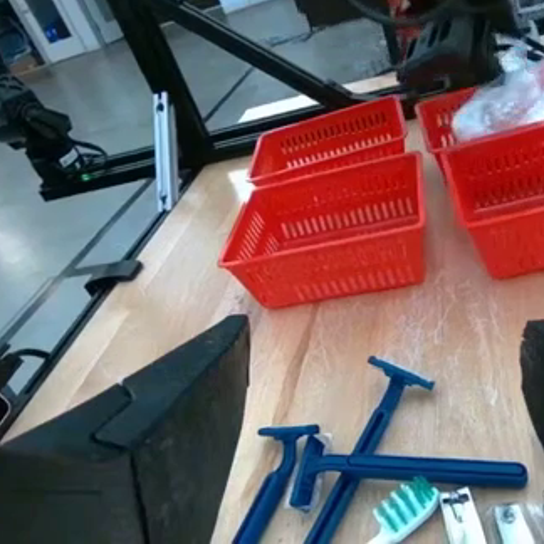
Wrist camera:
Q1. Alignment to the white-and-teal toothbrush near (x=405, y=509), two components please: lateral and vertical.
A1. right by 25 mm, down by 148 mm

Q2. If the hand keeps moving straight where it points, how far until the fingertips are level with the white-and-teal toothbrush near (x=405, y=509)?
A2. 96 mm

